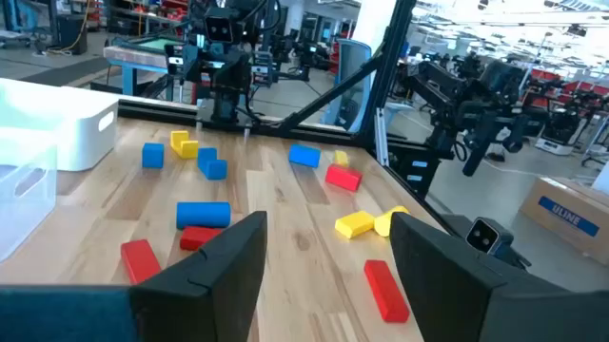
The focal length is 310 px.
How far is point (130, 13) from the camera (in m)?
3.681
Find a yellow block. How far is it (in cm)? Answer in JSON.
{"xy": [356, 223], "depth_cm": 43.7}
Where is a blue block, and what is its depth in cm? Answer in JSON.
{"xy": [305, 155], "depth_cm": 63.4}
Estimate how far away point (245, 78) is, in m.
0.543
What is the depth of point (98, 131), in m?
0.445
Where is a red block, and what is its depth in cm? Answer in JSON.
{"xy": [394, 310], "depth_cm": 30.4}
